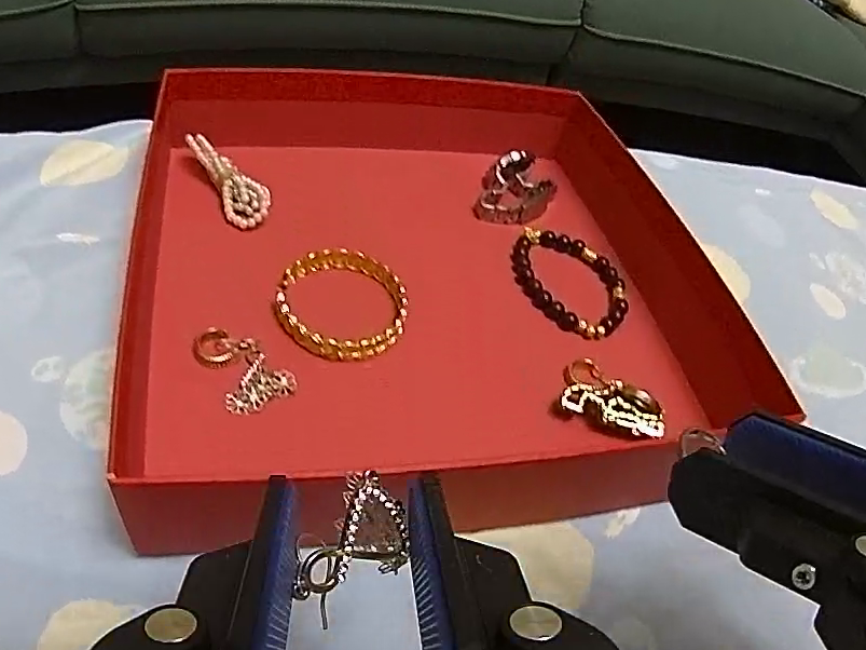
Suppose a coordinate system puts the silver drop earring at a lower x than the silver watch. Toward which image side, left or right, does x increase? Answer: right
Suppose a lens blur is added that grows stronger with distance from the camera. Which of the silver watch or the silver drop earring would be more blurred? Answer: the silver watch
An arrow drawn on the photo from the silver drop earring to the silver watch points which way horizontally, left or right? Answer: right
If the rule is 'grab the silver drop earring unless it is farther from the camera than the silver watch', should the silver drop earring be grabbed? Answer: yes
